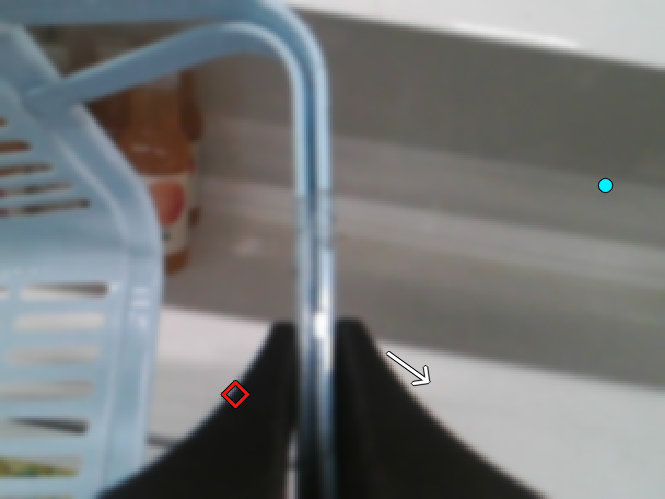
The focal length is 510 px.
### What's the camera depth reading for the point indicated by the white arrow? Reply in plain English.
Roughly 41.1 centimetres from the viewpoint.

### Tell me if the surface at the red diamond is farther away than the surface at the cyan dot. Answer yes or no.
No.

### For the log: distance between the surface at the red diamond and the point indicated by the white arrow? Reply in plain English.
Just about 35.5 centimetres.

